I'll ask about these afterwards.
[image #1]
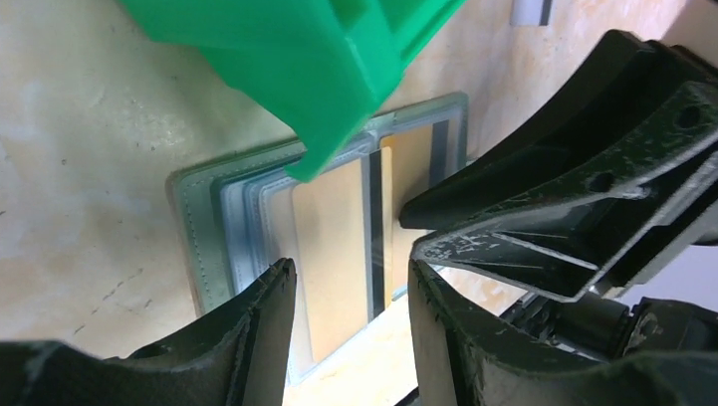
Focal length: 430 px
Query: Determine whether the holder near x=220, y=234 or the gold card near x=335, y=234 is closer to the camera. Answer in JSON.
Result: {"value": "holder"}
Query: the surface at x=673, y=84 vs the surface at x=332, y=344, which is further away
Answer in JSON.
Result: {"value": "surface at x=332, y=344"}
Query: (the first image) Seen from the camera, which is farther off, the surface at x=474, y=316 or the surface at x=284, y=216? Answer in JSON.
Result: {"value": "surface at x=284, y=216"}
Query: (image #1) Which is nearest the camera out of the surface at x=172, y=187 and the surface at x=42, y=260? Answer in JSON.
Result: {"value": "surface at x=42, y=260"}
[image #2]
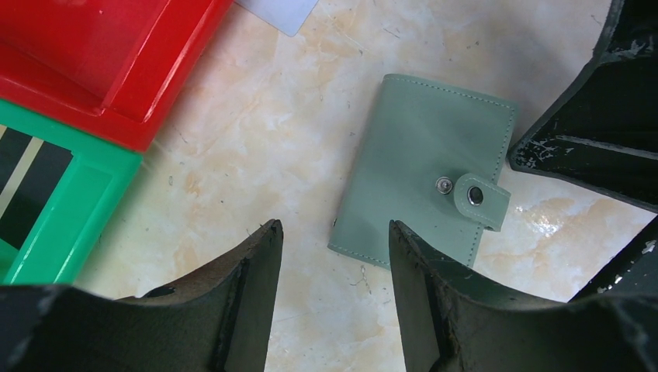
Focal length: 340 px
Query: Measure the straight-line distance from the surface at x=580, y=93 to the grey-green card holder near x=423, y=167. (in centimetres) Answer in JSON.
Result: {"value_cm": 7.5}
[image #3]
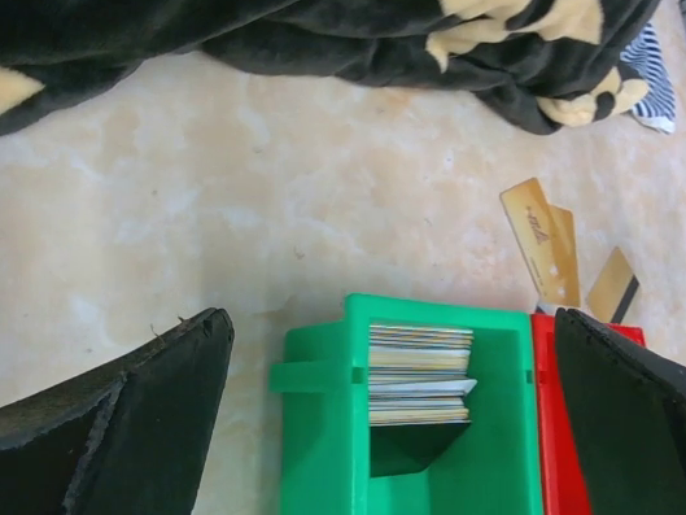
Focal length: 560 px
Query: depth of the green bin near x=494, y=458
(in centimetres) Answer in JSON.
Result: {"value_cm": 29.8}
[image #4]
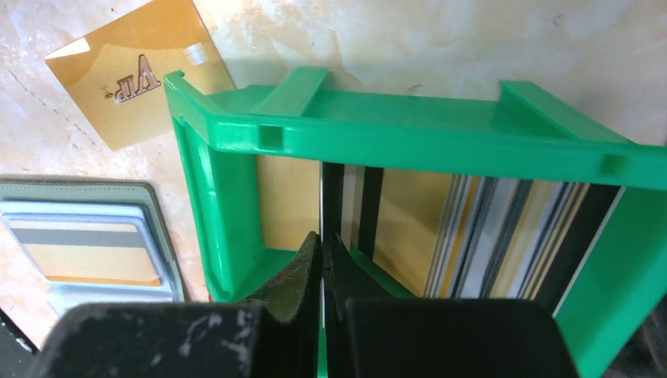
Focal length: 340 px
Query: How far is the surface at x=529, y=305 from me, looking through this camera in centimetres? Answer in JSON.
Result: {"value_cm": 3.5}
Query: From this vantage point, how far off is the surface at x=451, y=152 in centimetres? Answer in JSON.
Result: {"value_cm": 8.6}
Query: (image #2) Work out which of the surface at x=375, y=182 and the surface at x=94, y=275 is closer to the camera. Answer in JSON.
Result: {"value": "surface at x=375, y=182"}
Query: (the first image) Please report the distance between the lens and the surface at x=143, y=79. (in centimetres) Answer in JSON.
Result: {"value_cm": 11.8}
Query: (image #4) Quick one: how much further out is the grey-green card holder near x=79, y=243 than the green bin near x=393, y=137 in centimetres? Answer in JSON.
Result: {"value_cm": 12.9}
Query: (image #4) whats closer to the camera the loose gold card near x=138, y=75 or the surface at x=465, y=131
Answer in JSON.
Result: {"value": "surface at x=465, y=131"}
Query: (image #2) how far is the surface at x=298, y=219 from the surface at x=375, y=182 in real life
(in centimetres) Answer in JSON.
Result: {"value_cm": 5.4}
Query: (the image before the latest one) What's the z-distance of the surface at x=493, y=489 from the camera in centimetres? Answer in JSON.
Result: {"value_cm": 29.5}
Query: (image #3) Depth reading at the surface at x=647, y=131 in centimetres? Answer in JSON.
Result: {"value_cm": 59.6}
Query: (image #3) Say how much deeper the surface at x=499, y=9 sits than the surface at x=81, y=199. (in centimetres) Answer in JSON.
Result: {"value_cm": 4.7}
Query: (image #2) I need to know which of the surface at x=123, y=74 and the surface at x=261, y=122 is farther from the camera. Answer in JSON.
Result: {"value": "surface at x=261, y=122"}
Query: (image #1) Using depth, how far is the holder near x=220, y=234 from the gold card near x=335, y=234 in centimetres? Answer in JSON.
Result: {"value_cm": 5.4}
